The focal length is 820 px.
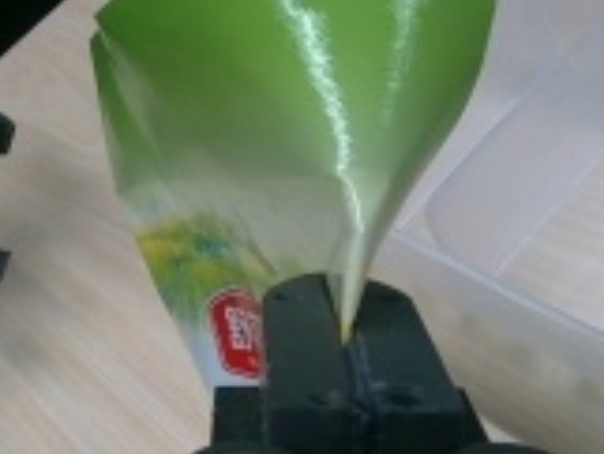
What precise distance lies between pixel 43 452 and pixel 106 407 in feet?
0.11

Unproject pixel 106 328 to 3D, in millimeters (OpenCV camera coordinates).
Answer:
(-93, 48, 382)

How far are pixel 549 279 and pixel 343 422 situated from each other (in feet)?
0.81

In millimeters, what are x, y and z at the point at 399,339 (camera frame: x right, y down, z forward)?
(11, 13, 91)

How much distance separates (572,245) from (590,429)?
7.6cm

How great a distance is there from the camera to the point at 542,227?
32.4cm

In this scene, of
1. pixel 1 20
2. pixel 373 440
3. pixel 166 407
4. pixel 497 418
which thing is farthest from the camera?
pixel 1 20

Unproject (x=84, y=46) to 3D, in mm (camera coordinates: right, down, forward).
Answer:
(-151, -124, 567)

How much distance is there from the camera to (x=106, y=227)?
43.2 centimetres

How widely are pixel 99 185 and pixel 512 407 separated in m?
0.27

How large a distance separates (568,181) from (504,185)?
4.5 centimetres

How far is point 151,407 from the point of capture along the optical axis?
340 millimetres

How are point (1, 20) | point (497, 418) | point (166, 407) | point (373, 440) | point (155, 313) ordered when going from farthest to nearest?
1. point (1, 20)
2. point (155, 313)
3. point (166, 407)
4. point (497, 418)
5. point (373, 440)

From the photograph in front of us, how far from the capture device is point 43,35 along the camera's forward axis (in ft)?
1.98

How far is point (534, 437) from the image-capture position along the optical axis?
0.27 metres

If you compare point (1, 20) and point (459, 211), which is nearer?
point (459, 211)

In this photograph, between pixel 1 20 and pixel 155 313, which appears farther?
pixel 1 20

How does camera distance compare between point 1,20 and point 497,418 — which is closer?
point 497,418

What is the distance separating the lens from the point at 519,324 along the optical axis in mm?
274

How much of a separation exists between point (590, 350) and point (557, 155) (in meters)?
0.09

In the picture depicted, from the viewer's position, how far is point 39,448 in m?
0.35

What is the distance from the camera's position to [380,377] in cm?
8.2

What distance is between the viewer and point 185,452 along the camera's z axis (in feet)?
1.04
